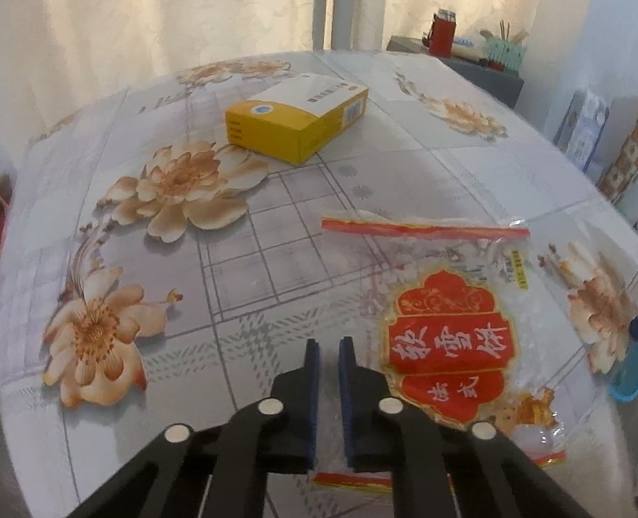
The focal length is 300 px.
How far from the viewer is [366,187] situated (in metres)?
0.196

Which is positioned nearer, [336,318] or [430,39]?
[336,318]

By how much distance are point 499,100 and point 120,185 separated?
4.297ft

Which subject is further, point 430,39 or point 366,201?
point 430,39

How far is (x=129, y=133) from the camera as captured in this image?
0.811ft

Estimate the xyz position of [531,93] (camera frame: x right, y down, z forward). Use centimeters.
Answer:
(97.0, -78.5, 95.4)

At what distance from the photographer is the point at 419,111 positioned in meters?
0.285

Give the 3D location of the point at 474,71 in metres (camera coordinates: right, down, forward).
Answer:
(0.552, -0.693, 0.814)

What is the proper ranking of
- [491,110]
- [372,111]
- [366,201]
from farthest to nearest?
[491,110]
[372,111]
[366,201]

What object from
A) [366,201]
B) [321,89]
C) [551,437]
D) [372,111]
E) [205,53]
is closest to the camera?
[551,437]

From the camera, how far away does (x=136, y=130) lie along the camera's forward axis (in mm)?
251

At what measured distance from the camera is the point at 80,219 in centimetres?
17.2

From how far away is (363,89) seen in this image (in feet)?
0.767

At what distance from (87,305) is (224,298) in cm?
8.7

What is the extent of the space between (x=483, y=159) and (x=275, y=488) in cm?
29.2

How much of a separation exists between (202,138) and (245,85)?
0.433 ft

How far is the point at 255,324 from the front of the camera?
0.134 metres

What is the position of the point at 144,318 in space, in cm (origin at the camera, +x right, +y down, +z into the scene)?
(-8.9, 2.9, 13.0)

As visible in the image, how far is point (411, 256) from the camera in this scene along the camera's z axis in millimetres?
162

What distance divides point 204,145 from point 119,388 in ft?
0.640

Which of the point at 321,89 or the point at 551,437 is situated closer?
the point at 551,437

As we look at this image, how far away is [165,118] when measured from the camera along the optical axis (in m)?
0.262

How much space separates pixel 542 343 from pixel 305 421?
0.142 metres
